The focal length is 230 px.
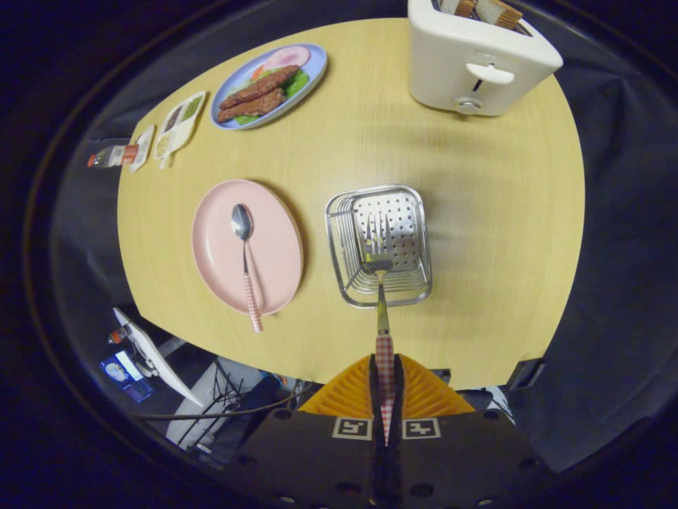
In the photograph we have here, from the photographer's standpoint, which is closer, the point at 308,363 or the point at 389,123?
the point at 389,123

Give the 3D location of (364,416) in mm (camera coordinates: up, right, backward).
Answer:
(-75, 5, -70)

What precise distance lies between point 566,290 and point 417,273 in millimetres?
241

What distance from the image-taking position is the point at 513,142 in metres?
0.182

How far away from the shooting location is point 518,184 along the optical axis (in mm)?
195

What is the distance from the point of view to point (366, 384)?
96 millimetres

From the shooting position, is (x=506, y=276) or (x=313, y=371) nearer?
(x=506, y=276)

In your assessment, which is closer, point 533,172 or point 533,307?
point 533,172

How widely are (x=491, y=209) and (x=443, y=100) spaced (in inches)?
6.11

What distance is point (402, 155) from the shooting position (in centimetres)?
23.0

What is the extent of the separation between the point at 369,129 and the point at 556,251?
0.304 meters

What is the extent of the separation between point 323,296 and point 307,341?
0.101 metres

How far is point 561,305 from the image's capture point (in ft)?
0.674

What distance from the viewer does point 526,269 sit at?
0.702 ft

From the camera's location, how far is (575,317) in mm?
180

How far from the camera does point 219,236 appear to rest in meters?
0.320

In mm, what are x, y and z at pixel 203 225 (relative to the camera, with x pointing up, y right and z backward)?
(51, -221, -310)
